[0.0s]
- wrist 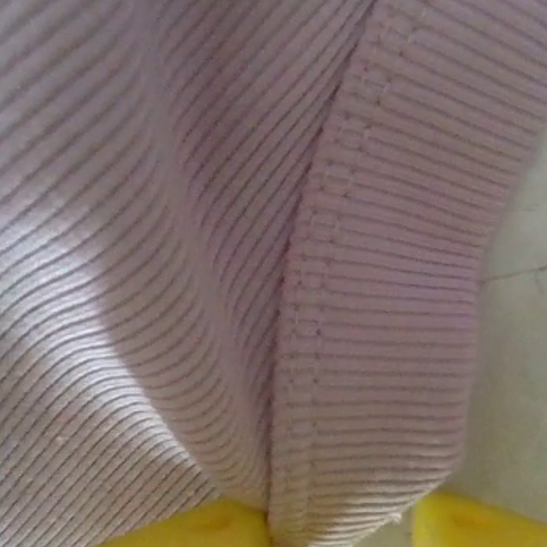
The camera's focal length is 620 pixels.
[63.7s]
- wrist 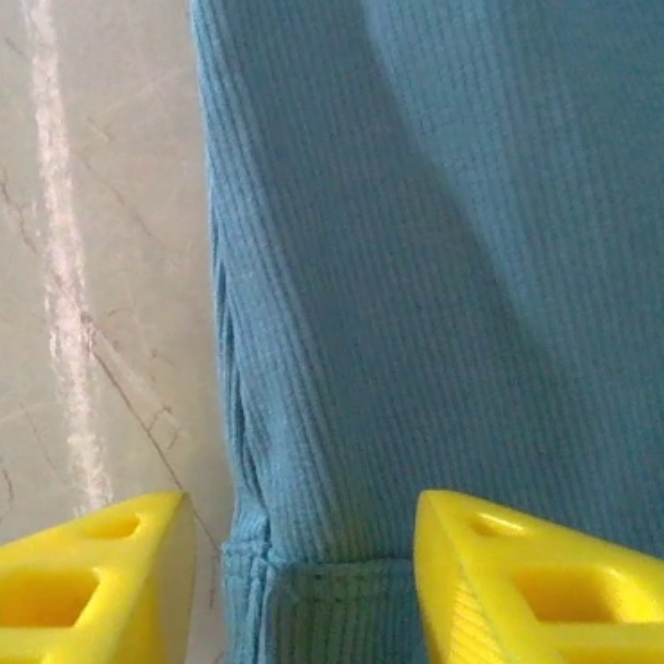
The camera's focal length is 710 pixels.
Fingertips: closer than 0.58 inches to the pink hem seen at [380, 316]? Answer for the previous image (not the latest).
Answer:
Nope
